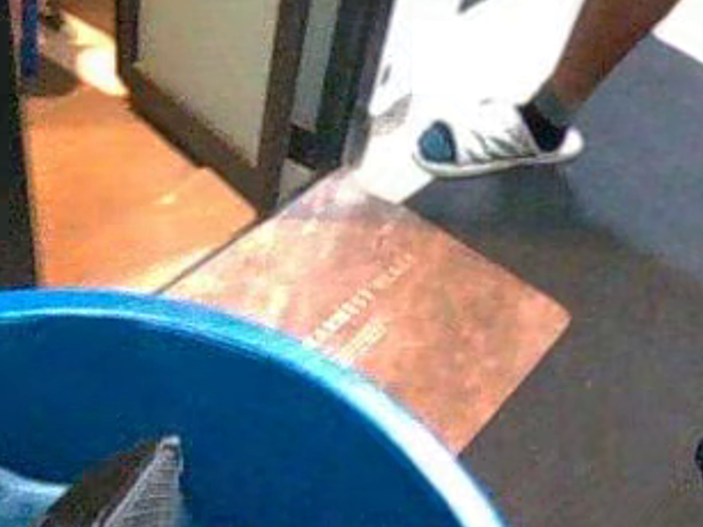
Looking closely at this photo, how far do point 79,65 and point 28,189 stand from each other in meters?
1.014

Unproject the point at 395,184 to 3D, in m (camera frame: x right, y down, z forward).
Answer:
(0.058, -0.105, 1.270)

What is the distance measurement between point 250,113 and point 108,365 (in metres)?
0.816

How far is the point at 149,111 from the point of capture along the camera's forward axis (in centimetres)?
128.6

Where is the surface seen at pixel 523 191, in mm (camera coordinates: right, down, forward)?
(241, -99, 1319)

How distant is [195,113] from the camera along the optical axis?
1.215 metres

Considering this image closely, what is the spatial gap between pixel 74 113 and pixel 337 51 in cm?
38.8

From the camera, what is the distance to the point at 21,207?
1.338ft

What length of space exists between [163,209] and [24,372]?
2.725ft

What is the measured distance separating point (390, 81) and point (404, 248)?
222 mm

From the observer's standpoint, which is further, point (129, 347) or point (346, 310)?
point (346, 310)

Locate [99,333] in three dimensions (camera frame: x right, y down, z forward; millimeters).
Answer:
(-95, 27, 347)

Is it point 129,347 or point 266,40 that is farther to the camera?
point 266,40

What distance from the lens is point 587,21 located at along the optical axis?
3.971 ft

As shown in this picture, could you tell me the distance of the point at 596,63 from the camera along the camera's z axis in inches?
48.78

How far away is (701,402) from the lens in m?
1.091

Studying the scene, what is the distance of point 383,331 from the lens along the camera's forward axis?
3.526ft

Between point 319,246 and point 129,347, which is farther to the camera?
point 319,246

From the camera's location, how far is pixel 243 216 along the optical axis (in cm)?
117.9

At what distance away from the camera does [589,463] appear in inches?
39.15

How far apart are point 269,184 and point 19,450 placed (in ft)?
2.688
